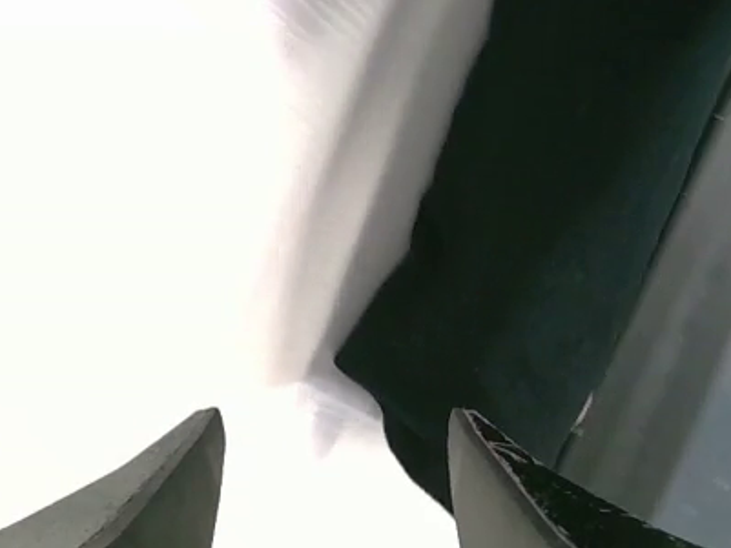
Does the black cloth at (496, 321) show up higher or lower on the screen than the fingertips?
Higher
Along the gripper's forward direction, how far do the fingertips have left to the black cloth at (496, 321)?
90 mm
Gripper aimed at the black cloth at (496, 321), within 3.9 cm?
No
